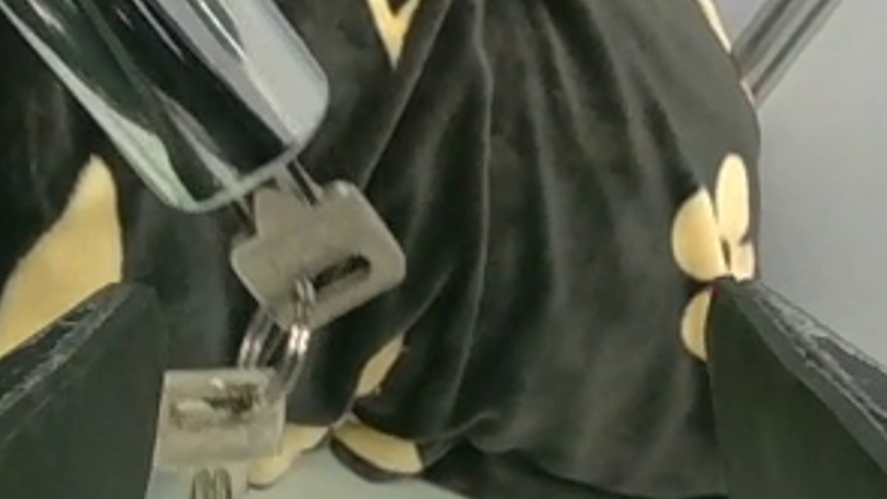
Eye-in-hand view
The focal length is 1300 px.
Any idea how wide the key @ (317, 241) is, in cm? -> About 1.8 cm.
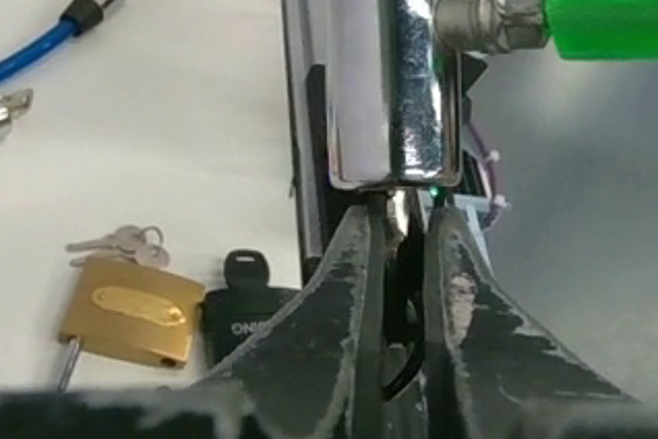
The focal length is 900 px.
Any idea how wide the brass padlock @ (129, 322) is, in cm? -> About 6.8 cm.
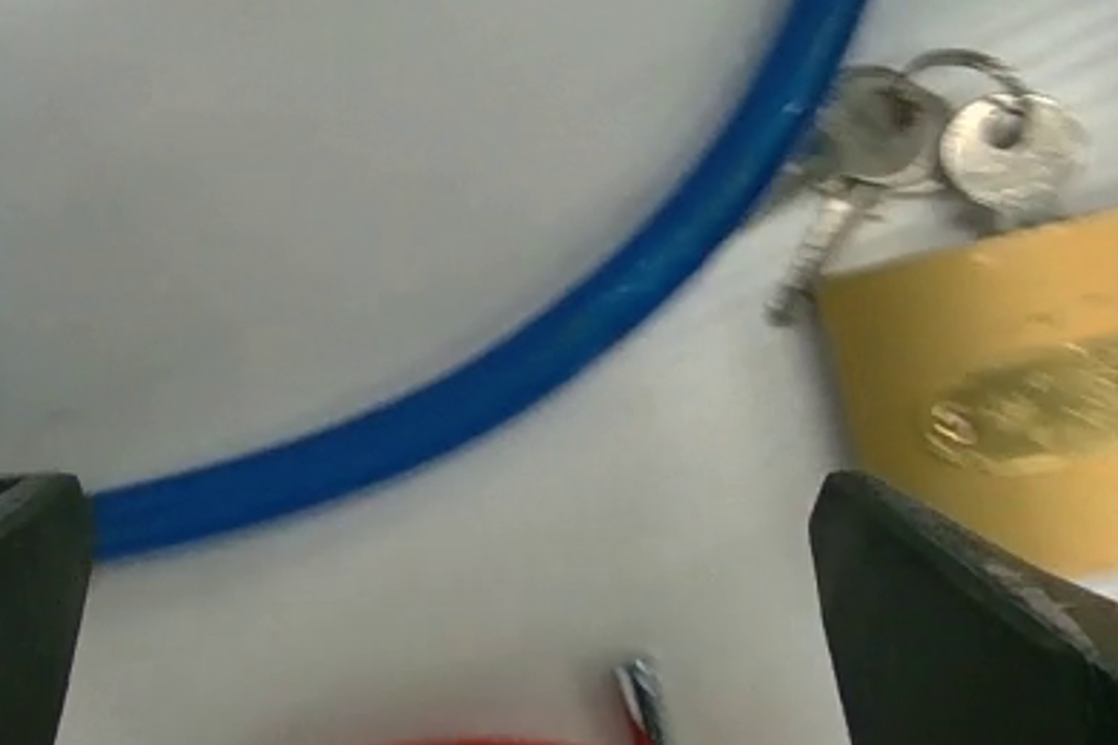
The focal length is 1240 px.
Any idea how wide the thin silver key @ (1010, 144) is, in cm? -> About 2.0 cm.
